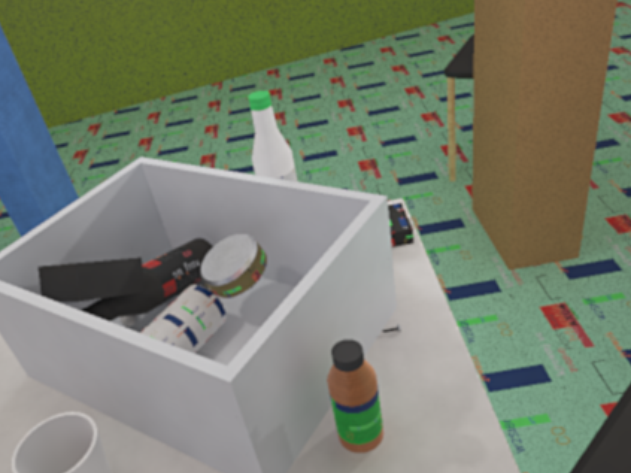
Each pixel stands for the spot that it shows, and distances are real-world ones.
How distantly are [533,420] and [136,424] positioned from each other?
3.651 ft

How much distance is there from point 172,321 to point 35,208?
4.211ft

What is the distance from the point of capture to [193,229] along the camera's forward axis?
0.88 metres

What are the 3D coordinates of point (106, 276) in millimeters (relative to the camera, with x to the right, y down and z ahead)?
(-246, 48, 681)

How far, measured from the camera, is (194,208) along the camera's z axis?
85.0cm

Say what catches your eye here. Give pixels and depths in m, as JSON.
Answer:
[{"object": "cup", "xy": [60, 455], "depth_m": 0.595}, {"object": "can", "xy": [233, 266], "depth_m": 0.724}, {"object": "bottle", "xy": [157, 282], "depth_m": 0.763}]

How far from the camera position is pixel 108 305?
715mm

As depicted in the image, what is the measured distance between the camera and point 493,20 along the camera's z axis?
1697mm

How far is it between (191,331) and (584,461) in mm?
451

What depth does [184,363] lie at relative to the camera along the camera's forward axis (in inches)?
19.63

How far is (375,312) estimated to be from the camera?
0.71 meters

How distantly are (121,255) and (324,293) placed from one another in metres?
0.40

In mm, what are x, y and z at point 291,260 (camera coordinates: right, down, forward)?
(-34, 34, 803)

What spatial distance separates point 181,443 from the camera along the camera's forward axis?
612 millimetres

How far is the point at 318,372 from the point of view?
60.7 cm
